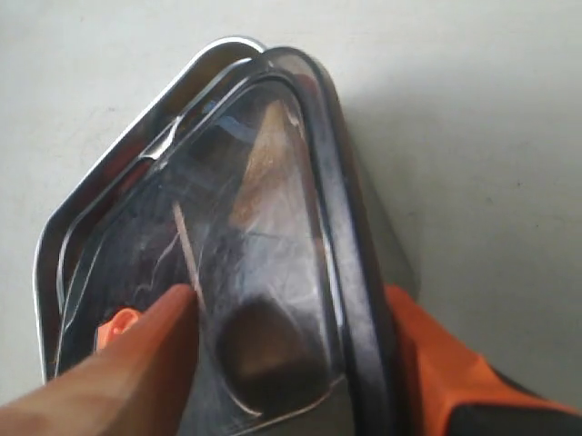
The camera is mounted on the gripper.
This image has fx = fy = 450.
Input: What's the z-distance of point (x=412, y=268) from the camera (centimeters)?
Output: About 18.6 cm
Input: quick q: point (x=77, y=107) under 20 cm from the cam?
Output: No
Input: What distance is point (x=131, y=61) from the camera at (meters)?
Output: About 0.353 m
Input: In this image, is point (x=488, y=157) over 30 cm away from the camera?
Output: No
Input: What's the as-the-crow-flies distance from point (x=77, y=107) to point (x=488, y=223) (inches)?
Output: About 14.6 in
